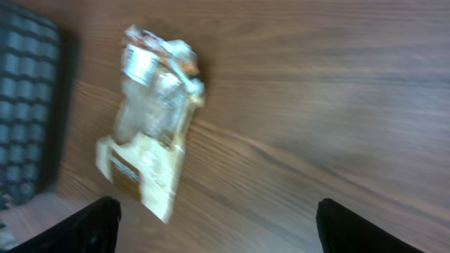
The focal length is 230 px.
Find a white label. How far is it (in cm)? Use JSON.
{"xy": [141, 62], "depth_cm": 28.6}
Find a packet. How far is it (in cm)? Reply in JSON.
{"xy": [141, 151], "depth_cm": 28.4}
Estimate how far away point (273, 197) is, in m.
0.226
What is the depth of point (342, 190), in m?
0.196
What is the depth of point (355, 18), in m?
0.195
